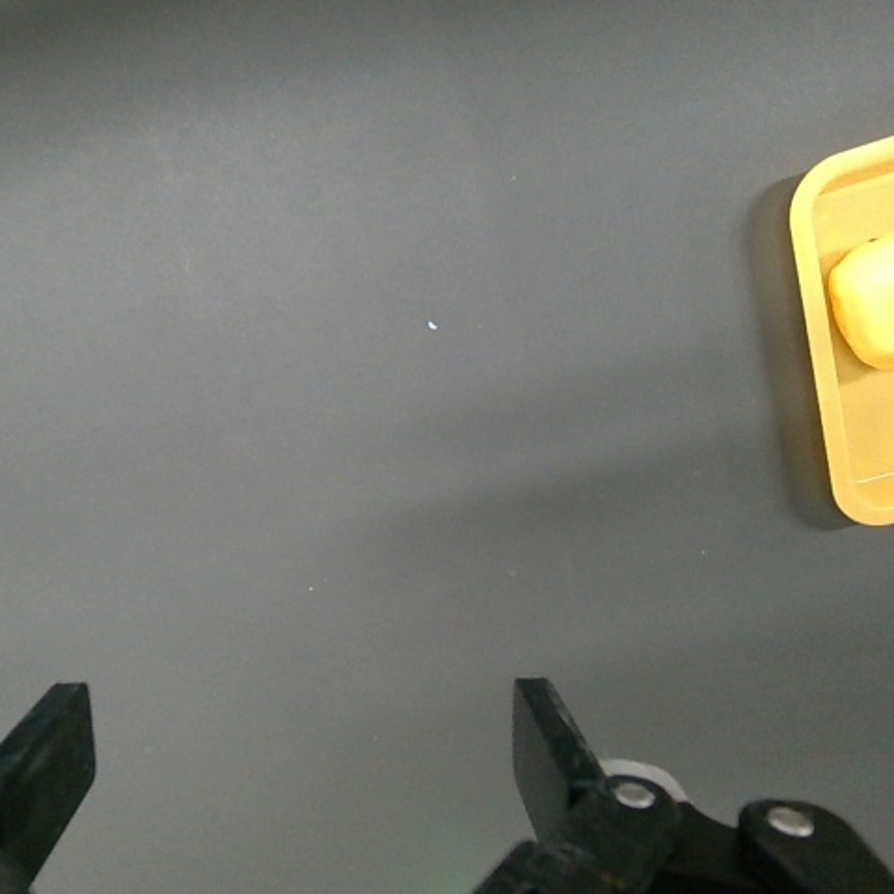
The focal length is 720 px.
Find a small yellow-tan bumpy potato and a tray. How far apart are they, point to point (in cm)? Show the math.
Small yellow-tan bumpy potato: pixel (885, 287), depth ≈ 46.3 cm
Tray: pixel (872, 190), depth ≈ 48.0 cm
Difference across the image ≈ 6.9 cm
Depth difference = 48.0 - 46.3 = 1.7 cm
Straight-line distance = √(difference across the image² + depth difference²) = √(6.9² + 1.7²) = 7.1 cm
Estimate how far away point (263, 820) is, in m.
0.618
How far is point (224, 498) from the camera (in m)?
0.553
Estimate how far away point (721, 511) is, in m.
0.541
